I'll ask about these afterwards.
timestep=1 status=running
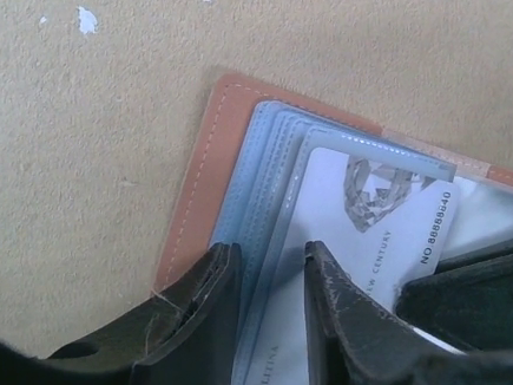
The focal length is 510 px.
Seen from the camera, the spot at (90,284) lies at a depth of 154 millimeters.
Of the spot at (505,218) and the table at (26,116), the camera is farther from the spot at (505,218).
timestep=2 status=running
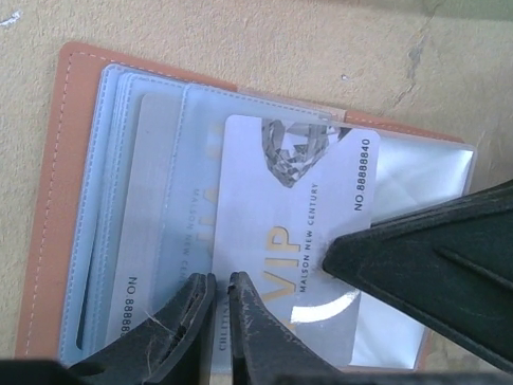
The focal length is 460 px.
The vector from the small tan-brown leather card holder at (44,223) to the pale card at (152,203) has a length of 34 millimeters.
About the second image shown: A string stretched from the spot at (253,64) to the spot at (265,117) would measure 25 millimeters.
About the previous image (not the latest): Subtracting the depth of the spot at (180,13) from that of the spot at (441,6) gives 22 millimeters.
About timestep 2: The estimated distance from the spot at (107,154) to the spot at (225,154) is 38 millimeters.
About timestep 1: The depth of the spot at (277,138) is 151 millimeters.
